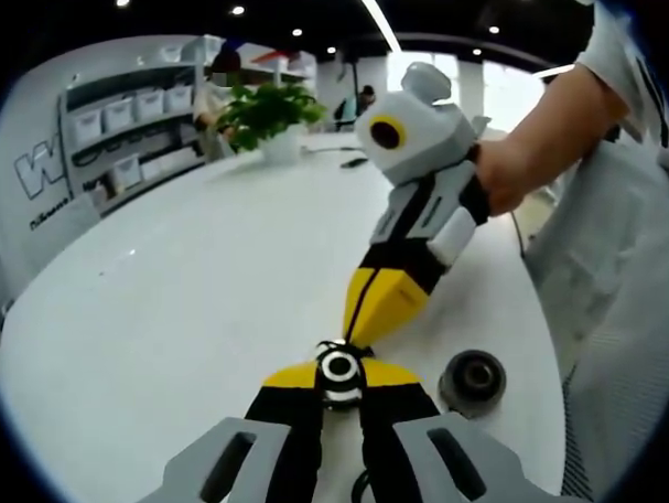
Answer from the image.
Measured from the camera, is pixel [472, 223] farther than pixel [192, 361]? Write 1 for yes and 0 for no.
0

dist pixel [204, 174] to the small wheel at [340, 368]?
I get 0.940 m.

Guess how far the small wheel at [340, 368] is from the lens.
Roughly 0.121 m.

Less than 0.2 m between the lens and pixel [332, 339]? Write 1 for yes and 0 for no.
1

